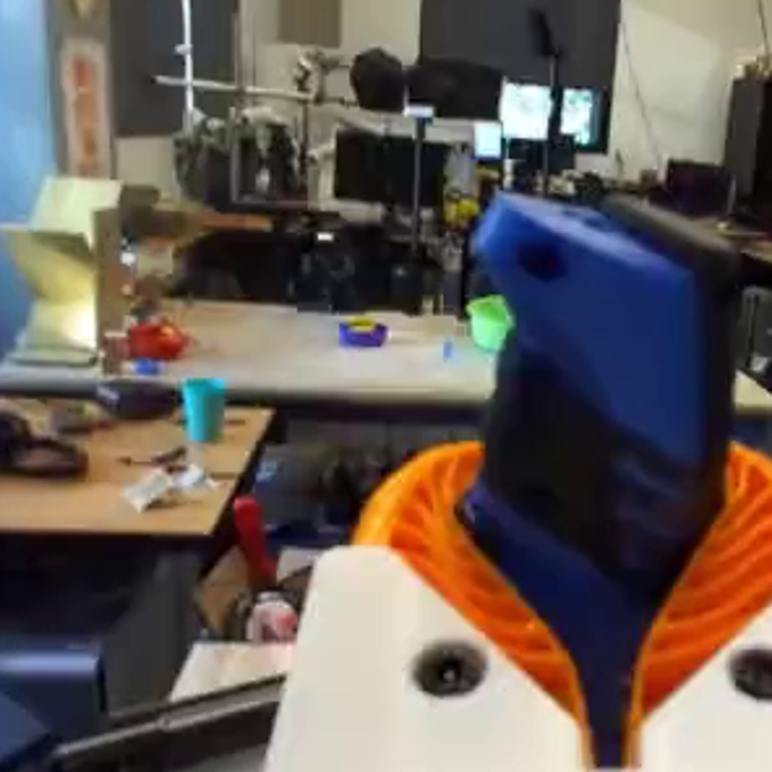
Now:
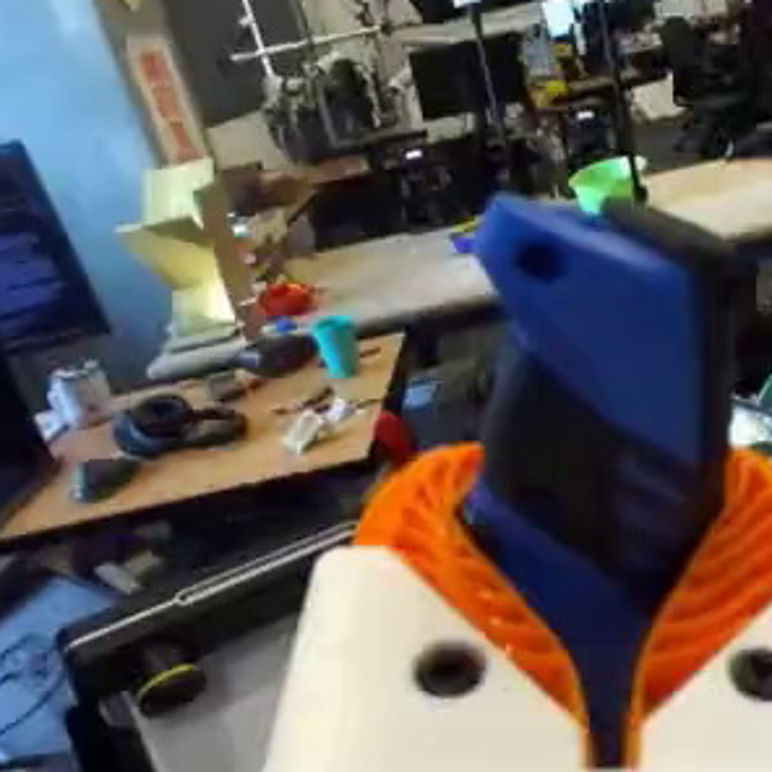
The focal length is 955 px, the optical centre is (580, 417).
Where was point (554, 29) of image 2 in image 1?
[479, 151]
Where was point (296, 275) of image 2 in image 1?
[171, 318]
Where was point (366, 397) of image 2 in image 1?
[221, 469]
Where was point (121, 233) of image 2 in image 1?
[4, 230]
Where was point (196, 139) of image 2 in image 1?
[104, 153]
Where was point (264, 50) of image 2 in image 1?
[191, 81]
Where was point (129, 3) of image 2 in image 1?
[79, 8]
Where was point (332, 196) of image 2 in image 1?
[220, 244]
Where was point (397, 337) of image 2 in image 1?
[265, 414]
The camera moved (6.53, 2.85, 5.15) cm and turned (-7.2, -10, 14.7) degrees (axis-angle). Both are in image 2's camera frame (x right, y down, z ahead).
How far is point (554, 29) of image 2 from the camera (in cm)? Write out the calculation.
In image 1: (479, 151)
Lens distortion: small
Corrected for the turn = (479, 151) rotated by (7.2, 10, -14.7) degrees = (562, 35)
Shift in x = 562 - 554 = 8 px, too small to triangulate
Estimated depth ≈ 541.7 cm
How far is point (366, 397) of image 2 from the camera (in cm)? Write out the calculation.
In image 1: (221, 469)
Lens distortion: small
Corrected for the turn = (221, 469) rotated by (7.2, 10, -14.7) degrees = (409, 415)
Shift in x = 409 - 366 = 43 px
Pixels from centre = 409 - 580 = -171 px
Depth = (focal length × move right - pixels from centre × move ahead) / shift = (955 × 6.53 - (-171) × 5.15) / 43 = (6236.15 - (-880.65)) / 43 = 7116.8 / 43 = 165.5 cm
